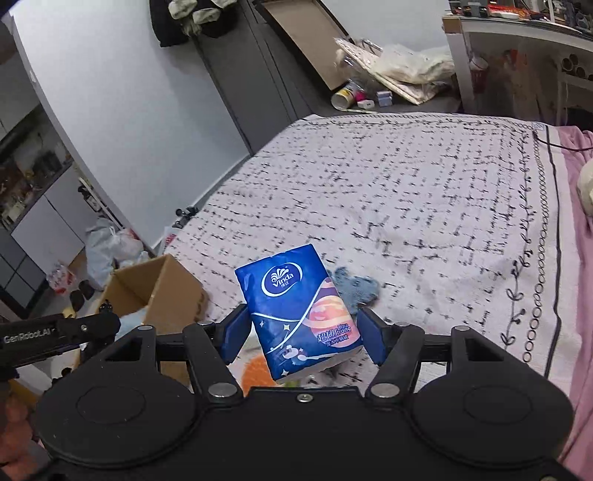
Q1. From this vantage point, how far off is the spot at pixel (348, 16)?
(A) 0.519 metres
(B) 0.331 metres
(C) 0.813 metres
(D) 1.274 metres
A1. C

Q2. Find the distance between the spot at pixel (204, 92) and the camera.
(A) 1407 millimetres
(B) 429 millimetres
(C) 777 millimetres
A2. A

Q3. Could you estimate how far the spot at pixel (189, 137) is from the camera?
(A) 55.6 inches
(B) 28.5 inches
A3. A

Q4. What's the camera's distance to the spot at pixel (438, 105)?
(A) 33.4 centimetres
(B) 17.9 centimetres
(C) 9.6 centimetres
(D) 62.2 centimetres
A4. D

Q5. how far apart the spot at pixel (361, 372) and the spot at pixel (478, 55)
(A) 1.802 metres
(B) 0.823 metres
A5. B

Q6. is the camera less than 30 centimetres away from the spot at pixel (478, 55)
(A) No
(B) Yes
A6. A

